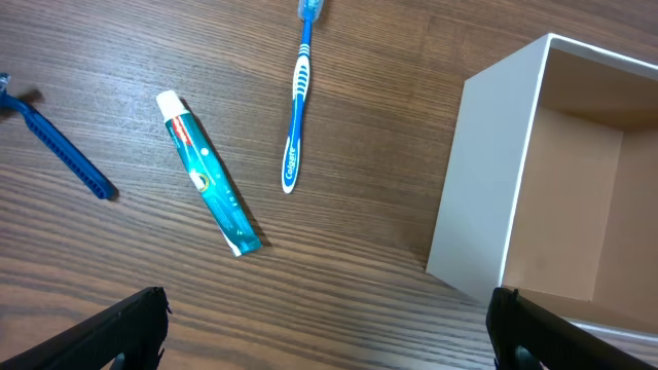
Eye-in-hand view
Input: Let me know the depth of the spot at (195, 78). Give it in mm. Digits only.
Output: 280
Input: Let me know the depth of the spot at (173, 297). Give it in mm. Digits only.
Output: 276
Input: Let me know the depth of the spot at (366, 128). Give it in mm. Digits only.
Output: 301
Input: Let me know the depth of the spot at (132, 319). Give it in mm. Digits only.
Output: 79
Input: Let me know the depth of the spot at (619, 253). Give it in mm. Digits only.
Output: 317
Input: Let me know the depth of the spot at (90, 29). Give it in mm. Digits only.
Output: 268
Input: What's the z-distance of the spot at (139, 178) from the camera in mm? Digits only.
Output: 273
Input: Please give distance of the spot at (90, 29) from the spot at (132, 319). Give it in mm. Digits only.
Output: 288
